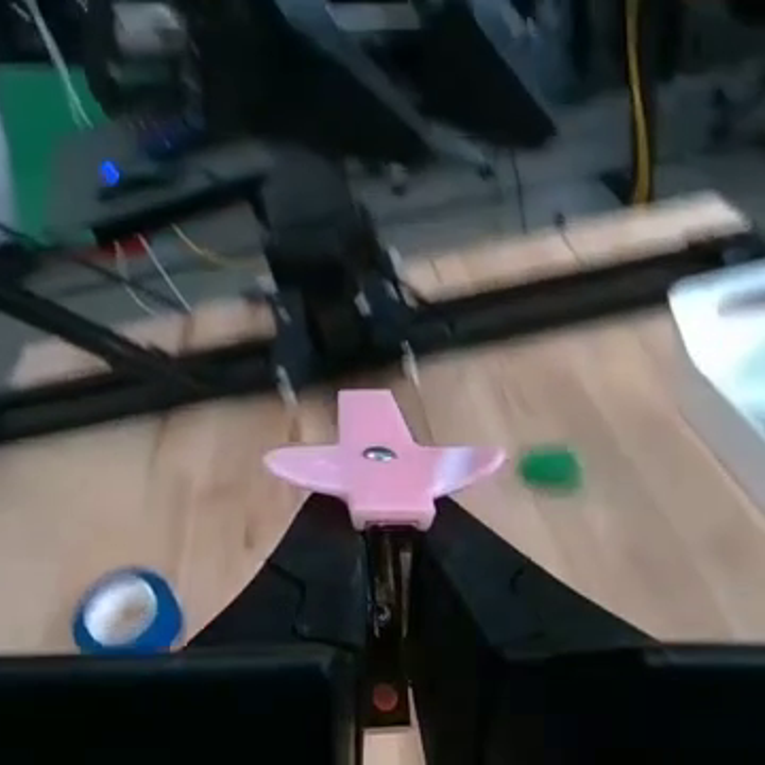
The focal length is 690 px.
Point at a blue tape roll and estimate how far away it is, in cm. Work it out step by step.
Pixel: (128, 615)
Edge pixels: (77, 610), (179, 610)
Size in the image = 179 − 77 = 102 px
Actual size ≈ 6.3 cm
Distance from the camera = focal length × actual size ÷ size in the image = 690 × 6.3 ÷ 102 = 42.6 cm
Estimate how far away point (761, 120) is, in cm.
305.6
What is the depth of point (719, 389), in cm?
41.1
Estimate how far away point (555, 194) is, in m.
2.95
